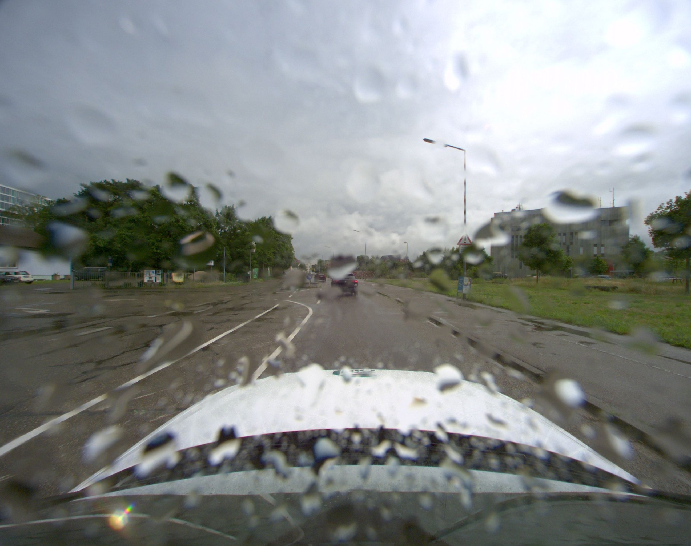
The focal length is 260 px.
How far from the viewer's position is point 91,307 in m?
12.1

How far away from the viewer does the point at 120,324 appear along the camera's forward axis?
829cm

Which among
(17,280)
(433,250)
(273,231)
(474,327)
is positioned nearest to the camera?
(474,327)

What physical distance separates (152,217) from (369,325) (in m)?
24.3

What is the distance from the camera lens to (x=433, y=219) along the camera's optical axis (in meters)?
14.7

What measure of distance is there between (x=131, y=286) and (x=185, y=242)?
568 cm

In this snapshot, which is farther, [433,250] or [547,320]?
[433,250]

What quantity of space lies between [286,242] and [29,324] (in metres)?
48.9

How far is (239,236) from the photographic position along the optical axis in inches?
1245

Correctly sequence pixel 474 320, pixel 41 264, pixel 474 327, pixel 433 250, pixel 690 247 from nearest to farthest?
pixel 474 327 → pixel 474 320 → pixel 433 250 → pixel 690 247 → pixel 41 264

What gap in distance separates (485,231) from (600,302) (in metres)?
6.33

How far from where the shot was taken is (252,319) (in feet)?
29.6

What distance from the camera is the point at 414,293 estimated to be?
18.4 m

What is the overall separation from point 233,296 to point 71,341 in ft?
38.1

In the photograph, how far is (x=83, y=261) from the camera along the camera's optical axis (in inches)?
1760

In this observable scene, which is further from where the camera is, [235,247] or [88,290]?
[235,247]

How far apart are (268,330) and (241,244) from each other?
2740cm

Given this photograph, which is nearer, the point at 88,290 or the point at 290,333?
the point at 290,333

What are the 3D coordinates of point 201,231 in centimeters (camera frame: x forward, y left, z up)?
(2486, 1435, 375)

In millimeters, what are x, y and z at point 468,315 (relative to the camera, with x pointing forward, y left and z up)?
(8931, -4080, -1492)

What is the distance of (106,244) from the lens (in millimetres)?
19763

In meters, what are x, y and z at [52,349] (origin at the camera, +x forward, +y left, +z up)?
(5.63, 6.50, -1.67)

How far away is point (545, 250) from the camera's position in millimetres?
26973
